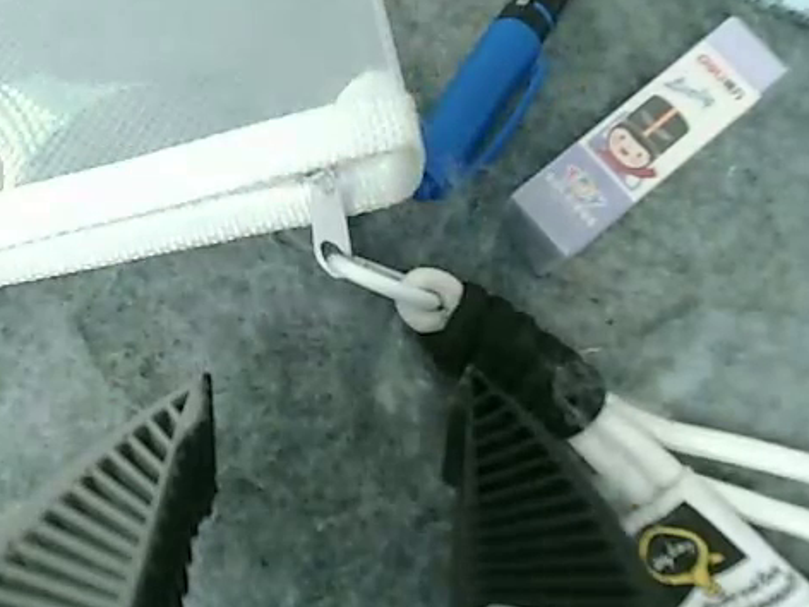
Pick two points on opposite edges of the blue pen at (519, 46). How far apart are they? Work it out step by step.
Real size ≈ 1.5 cm
Edge pixels: (491, 27), (546, 65)
Size in pixels = sqrt((546 - 491)^2 + (65 - 27)^2) = 67 px
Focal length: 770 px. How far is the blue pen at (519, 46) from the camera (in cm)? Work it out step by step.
Depth = focal length * real size / size in pixels = 770 * 1.5 / 67 = 17.2 cm
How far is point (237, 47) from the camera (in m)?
0.17
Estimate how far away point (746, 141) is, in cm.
16.3
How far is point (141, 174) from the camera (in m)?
0.15
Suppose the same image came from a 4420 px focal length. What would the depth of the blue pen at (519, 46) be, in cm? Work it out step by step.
Depth = focal length * real size / size in pixels = 4420 * 1.5 / 67 = 99.0 cm
